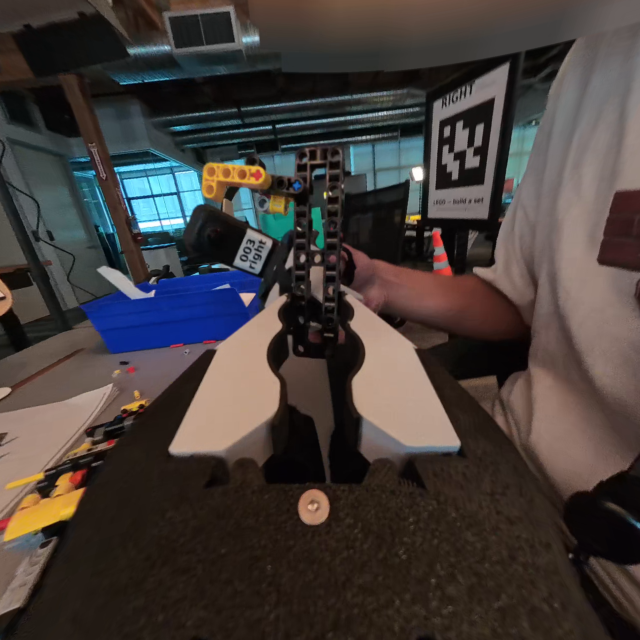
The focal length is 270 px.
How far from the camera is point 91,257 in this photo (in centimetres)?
486.1

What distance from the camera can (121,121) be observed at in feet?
14.935

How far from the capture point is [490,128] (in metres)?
0.526

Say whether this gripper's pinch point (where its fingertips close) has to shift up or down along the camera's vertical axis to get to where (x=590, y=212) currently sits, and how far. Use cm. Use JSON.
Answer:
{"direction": "up", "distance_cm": 6.2}

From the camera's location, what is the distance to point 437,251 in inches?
80.96

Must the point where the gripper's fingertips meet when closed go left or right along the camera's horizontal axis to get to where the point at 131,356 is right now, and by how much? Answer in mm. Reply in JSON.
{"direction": "left", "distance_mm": 346}

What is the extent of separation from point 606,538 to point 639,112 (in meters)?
0.236

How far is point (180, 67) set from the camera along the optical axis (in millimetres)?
2894

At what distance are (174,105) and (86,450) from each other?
6.468 metres

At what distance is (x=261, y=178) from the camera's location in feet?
0.378

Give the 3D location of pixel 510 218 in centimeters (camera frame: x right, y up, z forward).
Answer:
(21.8, 11.7, 30.7)

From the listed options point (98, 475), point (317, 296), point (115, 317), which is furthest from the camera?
point (115, 317)

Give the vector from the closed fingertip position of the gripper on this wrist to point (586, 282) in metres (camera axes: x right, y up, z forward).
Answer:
(0.188, 0.012, 0.037)

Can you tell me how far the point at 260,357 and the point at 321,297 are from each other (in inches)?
2.48

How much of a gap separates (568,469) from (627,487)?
0.284 feet

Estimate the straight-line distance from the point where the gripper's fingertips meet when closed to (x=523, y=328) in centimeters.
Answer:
31.5

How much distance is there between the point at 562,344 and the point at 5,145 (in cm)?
594.1

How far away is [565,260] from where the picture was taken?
0.205 meters

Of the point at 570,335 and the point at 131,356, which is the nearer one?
the point at 570,335

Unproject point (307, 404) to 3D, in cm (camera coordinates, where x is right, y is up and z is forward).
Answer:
(-1.4, -9.6, 30.5)

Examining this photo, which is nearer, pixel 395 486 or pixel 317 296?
pixel 395 486

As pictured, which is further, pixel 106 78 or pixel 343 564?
pixel 106 78

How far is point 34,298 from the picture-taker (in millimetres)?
3776

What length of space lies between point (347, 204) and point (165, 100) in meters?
5.294

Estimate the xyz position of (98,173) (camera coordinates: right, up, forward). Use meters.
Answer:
(-3.007, 1.984, 3.645)

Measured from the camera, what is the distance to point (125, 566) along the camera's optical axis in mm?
43

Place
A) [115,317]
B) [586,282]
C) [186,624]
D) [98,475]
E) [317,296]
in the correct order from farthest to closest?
[115,317] → [586,282] → [317,296] → [98,475] → [186,624]
